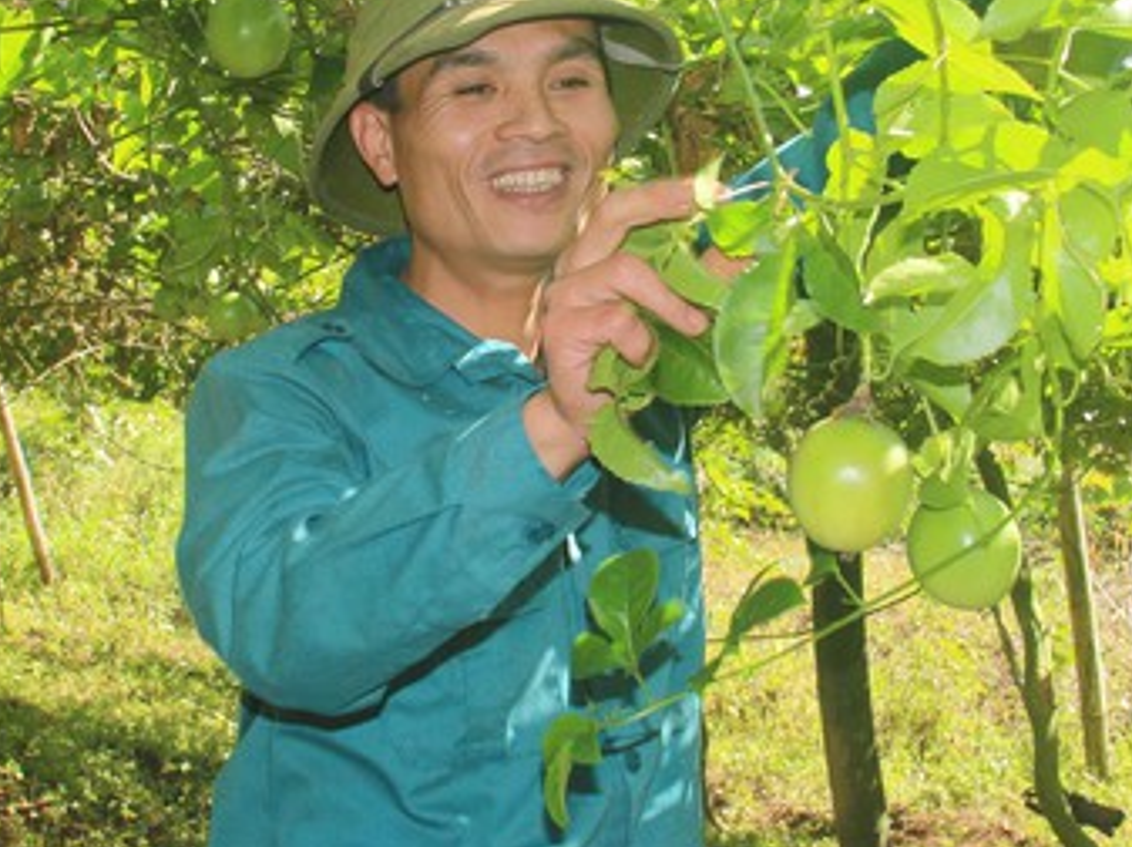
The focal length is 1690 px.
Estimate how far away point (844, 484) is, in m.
0.914
